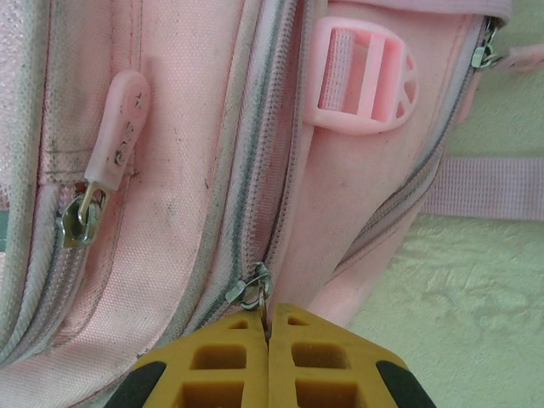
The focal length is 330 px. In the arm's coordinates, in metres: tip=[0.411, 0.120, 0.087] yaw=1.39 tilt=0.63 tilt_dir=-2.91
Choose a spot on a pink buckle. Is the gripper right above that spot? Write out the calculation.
Pink buckle: at (365, 80)
Spot straight below the gripper: (298, 310)
Error right in the picture ≈ 0.026 m
Error up in the picture ≈ 0.073 m
Picture right, in the arm's axes = (cos(yaw), sin(yaw)) = (cos(1.39), sin(1.39)) = (0.180, 0.984)
Picture up, in the arm's axes = (-sin(yaw), cos(yaw)) = (-0.984, 0.180)
Move = error right × picture right + error up × picture up = 0.026 × (0.180, 0.984) + 0.073 × (-0.984, 0.180) = (-0.067, 0.039) m
Goal = tip + move = (0.411, 0.120) + (-0.067, 0.039) = (0.344, 0.159) m
Length of the move = √((-0.067)² + 0.039²) = 0.078 m
Lined up (within 0.02 m)? 0.078 ≥ 0.02, so no
